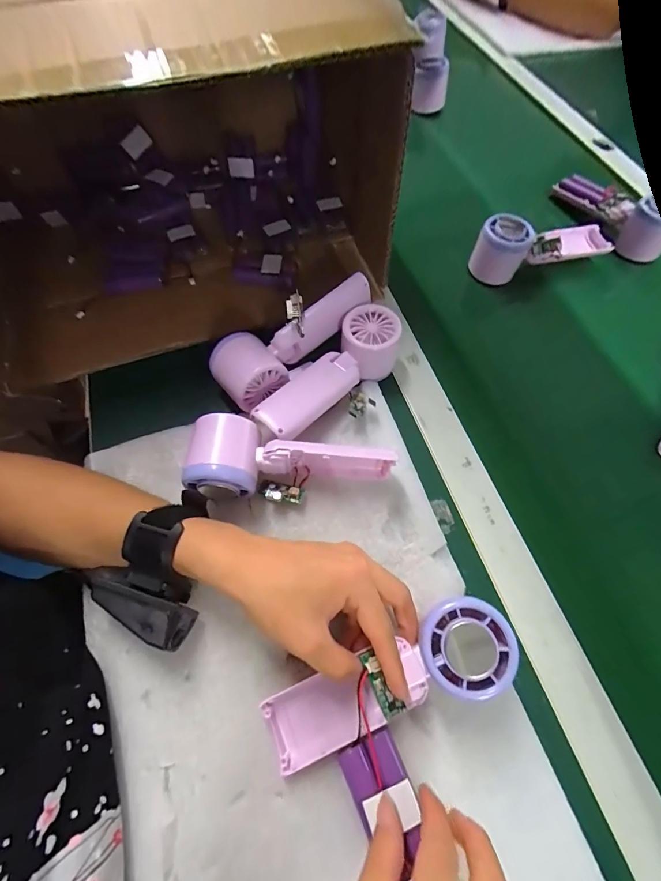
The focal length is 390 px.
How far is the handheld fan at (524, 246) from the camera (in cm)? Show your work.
Edge pixels: (468, 267), (600, 228)
Physical size ~ 16.5 cm
Apparent size = sqrt((600 - 468)**2 + (267 - 228)**2) = 138 px
Distance = focal length * physical size / apparent size = 390 * 16.5 / 138 = 46.6 cm
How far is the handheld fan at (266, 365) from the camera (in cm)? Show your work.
Edge pixels: (222, 388), (362, 273)
Physical size ~ 16.9 cm
Apparent size = sqrt((362 - 222)**2 + (388 - 273)**2) = 181 px
Distance = focal length * physical size / apparent size = 390 * 16.9 / 181 = 36.4 cm
